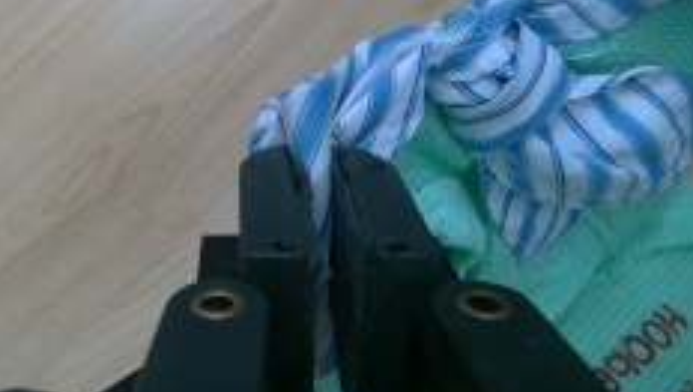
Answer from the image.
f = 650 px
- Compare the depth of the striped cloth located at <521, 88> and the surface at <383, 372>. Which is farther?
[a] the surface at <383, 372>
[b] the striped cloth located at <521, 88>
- [b] the striped cloth located at <521, 88>
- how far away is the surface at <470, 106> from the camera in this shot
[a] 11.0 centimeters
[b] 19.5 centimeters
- [a] 11.0 centimeters
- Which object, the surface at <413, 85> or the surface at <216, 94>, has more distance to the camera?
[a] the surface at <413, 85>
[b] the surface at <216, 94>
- [b] the surface at <216, 94>
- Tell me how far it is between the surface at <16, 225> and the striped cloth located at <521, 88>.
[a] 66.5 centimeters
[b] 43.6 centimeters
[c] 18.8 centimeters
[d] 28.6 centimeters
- [c] 18.8 centimeters
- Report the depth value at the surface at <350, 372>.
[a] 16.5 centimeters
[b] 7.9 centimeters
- [b] 7.9 centimeters
